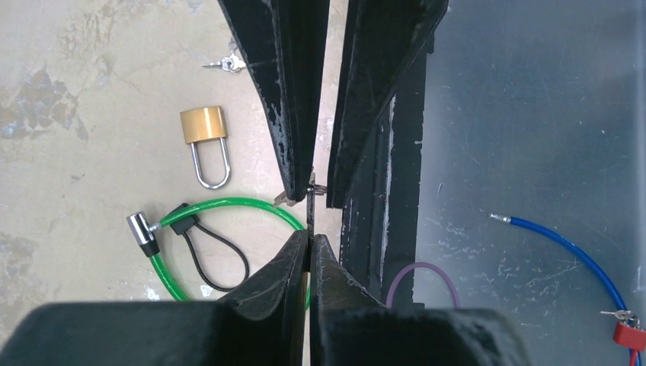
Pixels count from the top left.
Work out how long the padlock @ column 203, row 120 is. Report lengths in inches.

Roughly 4.4 in.

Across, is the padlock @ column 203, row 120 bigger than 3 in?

No.

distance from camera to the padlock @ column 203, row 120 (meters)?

Maybe 0.451 m.

